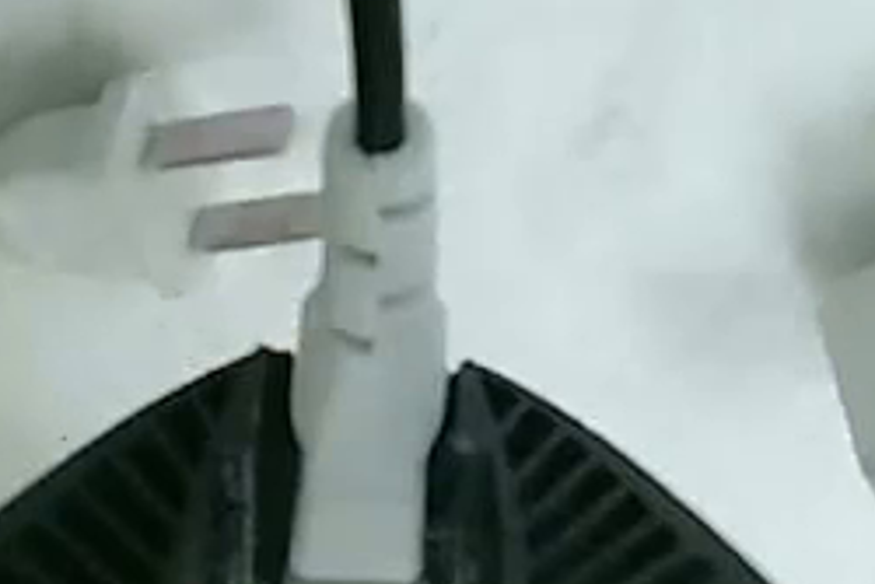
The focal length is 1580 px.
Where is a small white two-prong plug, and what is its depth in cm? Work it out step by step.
Position in the image: (89, 190)
Edge pixels: (49, 113), (110, 277)
Span in pixels = sqrt((110 - 49)^2 + (277 - 113)^2) = 175 px
Physical span: about 1.8 cm
Depth = focal length * physical span / span in pixels = 1580 * 1.8 / 175 = 16.3 cm
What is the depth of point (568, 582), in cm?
10.6
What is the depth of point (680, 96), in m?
0.16
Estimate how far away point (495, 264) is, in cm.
17.5
